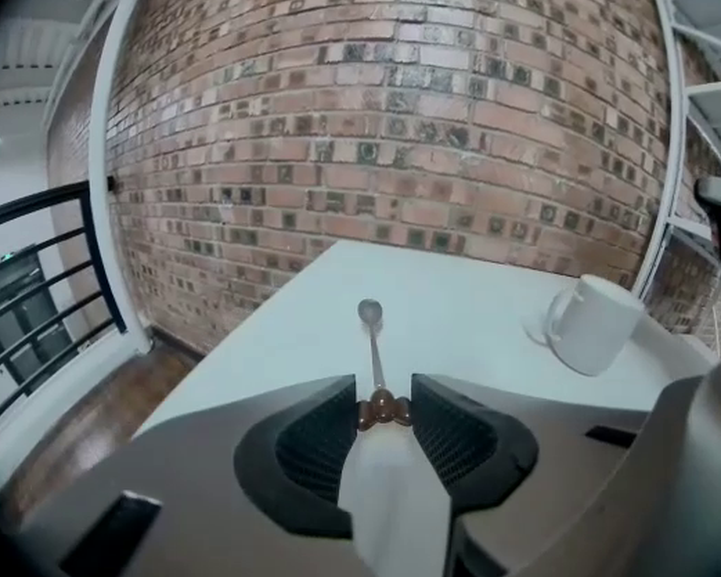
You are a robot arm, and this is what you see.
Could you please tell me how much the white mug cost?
Sorry, I can't tell from the photo.
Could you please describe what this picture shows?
A gripper with black, textured fingers is holding a spoon by its brown, rounded handle end above a white table, with a white mug to the right and a brick wall behind.
Measured from the camera, is the spoon @ (372,324) farther than the point at (568,258)?
no
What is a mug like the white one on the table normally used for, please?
It is normally used for drinking hot beverages such as coffee or tea.
What's the camera's distance to the point at (234,97) in inches?
16.2 inches
